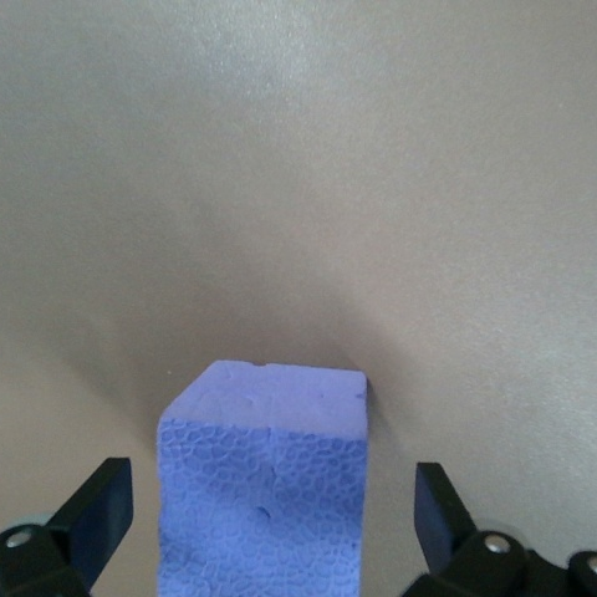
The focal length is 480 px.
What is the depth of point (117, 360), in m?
0.19
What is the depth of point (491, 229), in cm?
17.1
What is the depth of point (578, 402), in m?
0.17
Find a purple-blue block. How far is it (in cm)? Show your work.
Pixel: (264, 444)
Endpoints: (159, 478), (365, 478)
Apparent span = 365 − 159 = 206 px
Actual span ≈ 5.4 cm
Depth = focal length × actual span ÷ apparent span = 480 × 5.4 ÷ 206 = 12.6 cm
